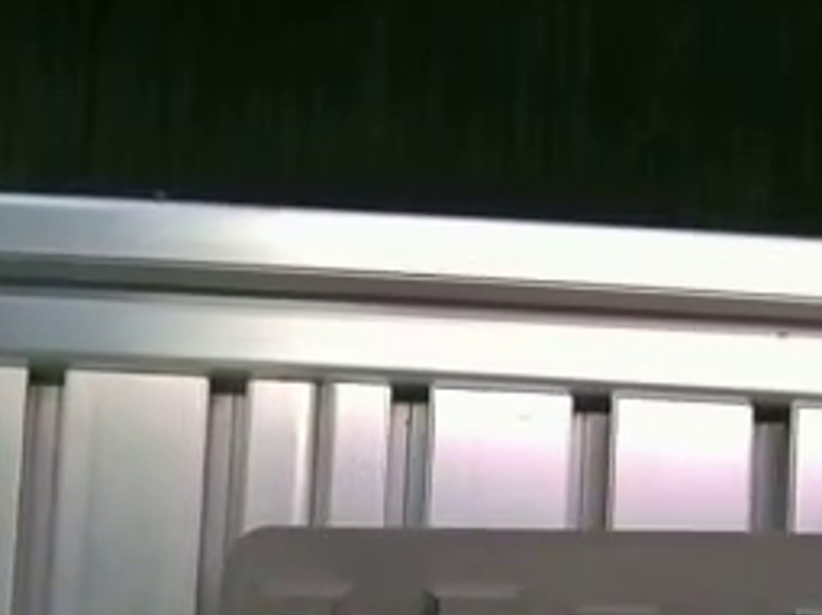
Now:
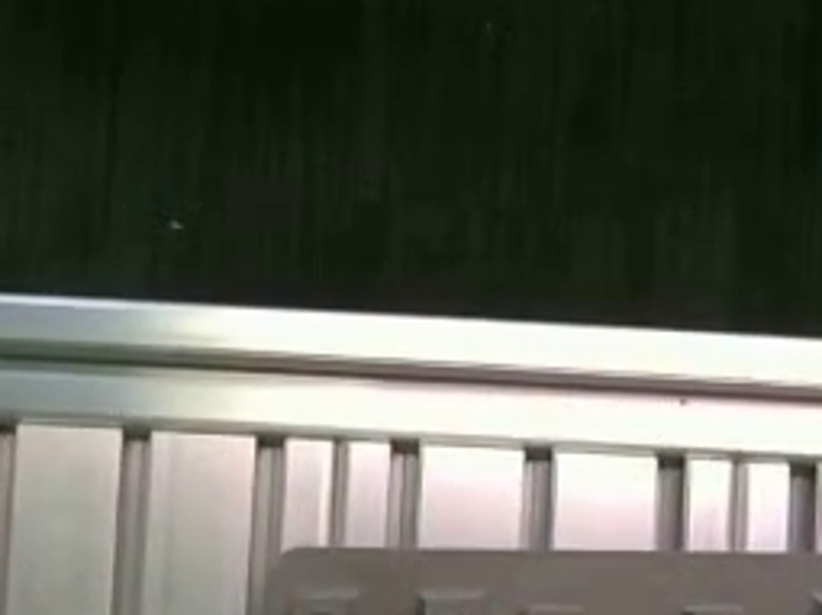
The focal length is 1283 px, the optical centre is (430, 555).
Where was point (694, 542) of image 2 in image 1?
[803, 521]
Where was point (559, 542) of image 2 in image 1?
[620, 521]
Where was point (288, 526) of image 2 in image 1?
[252, 499]
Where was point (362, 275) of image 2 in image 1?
hidden
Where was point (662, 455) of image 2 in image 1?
[759, 403]
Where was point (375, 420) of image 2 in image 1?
[371, 355]
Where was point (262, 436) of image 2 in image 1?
[217, 377]
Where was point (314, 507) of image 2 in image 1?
[287, 473]
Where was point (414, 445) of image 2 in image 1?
[423, 390]
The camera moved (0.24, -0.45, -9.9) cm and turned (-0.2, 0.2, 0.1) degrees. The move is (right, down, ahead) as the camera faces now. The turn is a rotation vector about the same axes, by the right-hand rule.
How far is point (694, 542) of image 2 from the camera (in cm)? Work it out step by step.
Same point in image 1: (803, 521)
Lens distortion: small
Without the rotation = (803, 521) rotated by (0.2, -0.2, -0.1) degrees = (798, 516)
Disparity in x = 798 - 694 = 104 px
Pixels from centre = 798 - 430 = 368 px
Depth = (focal length * move right - pixels from centre * move ahead) / disparity = (1283 * 0.24 - 368 * (-9.9)) / 104 = (307.92 - (-3643.2)) / 104 = 3951.12 / 104 = 38.0 cm
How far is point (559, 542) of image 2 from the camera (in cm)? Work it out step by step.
Same point in image 1: (620, 521)
Lens distortion: small
Without the rotation = (620, 521) rotated by (0.2, -0.2, -0.1) degrees = (615, 516)
Disparity in x = 615 - 559 = 56 px
Pixels from centre = 615 - 430 = 185 px
Depth = (focal length * move right - pixels from centre * move ahead) / disparity = (1283 * 0.24 - 185 * (-9.9)) / 56 = (307.92 - (-1831.5)) / 56 = 2139.42 / 56 = 38.2 cm
